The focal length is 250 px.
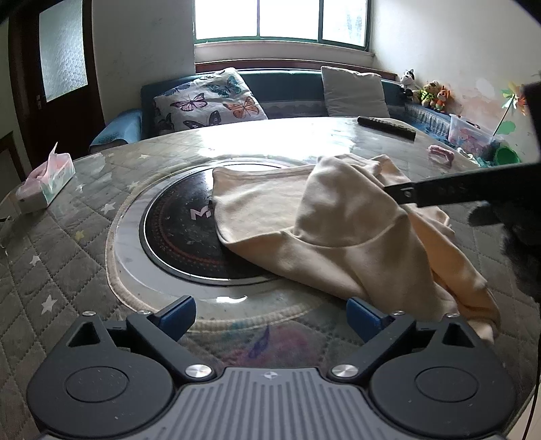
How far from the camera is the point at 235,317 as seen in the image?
18.8 cm

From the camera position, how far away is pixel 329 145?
0.458 m

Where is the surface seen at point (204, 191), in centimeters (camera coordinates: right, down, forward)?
(-9.2, -6.2, 33.1)

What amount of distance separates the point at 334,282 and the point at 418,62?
8.835ft

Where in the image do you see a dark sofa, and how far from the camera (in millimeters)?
(287,84), 1658 millimeters

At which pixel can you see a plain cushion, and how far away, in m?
(355,91), 1.693 m

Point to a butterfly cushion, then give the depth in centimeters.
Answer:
(210, 98), 134.5 centimeters

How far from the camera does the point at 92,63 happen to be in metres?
1.152

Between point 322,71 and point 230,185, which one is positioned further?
point 322,71

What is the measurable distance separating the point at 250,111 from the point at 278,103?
0.394 m

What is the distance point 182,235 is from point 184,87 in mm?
1505

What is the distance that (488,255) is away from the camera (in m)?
0.234

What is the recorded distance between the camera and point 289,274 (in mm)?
211

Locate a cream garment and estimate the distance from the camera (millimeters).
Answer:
[270,210], 290 millimeters

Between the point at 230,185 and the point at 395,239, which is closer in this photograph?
the point at 395,239

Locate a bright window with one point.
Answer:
[280, 20]

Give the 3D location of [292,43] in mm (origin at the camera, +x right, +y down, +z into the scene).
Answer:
(218, -1976, 2009)

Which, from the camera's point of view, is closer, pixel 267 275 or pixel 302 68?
pixel 267 275

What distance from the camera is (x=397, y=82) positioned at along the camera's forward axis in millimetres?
1950

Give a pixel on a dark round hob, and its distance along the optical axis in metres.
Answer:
[176,230], 0.270 metres

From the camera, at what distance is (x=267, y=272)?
22.5 centimetres

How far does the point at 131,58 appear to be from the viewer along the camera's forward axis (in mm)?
1260

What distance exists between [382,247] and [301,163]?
0.799ft
